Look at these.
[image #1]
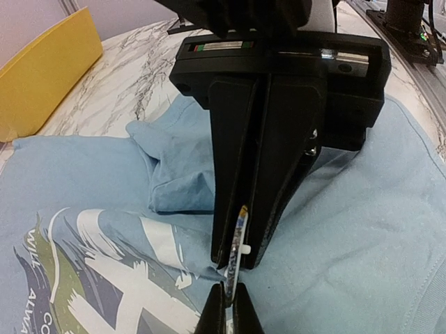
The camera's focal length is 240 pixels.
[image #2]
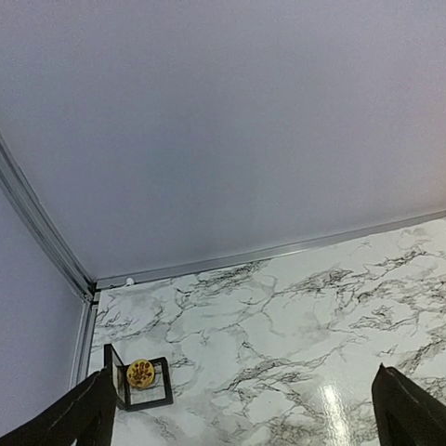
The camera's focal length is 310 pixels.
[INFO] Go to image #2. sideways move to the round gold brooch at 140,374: Left by 14.0 cm
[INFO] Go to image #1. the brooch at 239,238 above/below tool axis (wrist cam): Up by 2.7 cm
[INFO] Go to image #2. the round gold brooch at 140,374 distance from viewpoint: 38.8 cm
